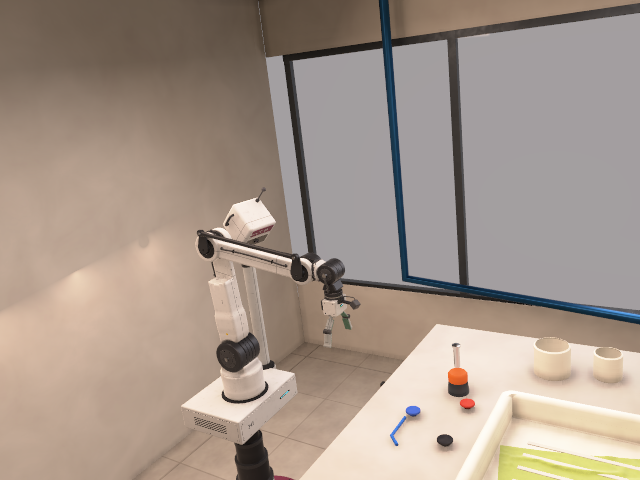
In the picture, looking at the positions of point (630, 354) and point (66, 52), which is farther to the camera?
point (66, 52)

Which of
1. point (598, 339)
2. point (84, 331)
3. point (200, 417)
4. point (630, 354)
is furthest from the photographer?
point (598, 339)

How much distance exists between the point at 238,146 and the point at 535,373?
2.380 metres

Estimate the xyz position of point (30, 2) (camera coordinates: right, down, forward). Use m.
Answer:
(-1.313, -1.077, 2.590)

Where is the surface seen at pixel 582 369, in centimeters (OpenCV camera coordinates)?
(107.1, 52.8, 233.0)

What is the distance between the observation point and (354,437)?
2076 millimetres

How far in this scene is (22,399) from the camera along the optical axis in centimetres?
266.4

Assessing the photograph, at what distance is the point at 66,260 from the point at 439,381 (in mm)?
1865

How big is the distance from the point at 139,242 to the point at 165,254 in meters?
0.205

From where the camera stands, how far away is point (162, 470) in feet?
10.782

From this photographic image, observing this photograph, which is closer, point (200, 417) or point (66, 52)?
point (200, 417)

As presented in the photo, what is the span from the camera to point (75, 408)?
9.523ft

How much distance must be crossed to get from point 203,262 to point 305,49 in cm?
157.4

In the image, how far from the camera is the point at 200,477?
3.189 metres

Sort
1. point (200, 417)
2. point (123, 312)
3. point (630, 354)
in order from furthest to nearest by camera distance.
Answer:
point (123, 312)
point (630, 354)
point (200, 417)

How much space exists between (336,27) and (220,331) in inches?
90.18

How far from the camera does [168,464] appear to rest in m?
3.332

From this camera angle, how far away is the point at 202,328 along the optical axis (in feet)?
11.949

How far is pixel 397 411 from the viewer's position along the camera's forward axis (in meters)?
2.200

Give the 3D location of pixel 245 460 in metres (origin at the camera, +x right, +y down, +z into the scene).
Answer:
(-0.311, 0.919, 2.380)

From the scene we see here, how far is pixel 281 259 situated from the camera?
77.84 inches

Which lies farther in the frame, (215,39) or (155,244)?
(215,39)

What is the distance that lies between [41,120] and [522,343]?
96.31 inches
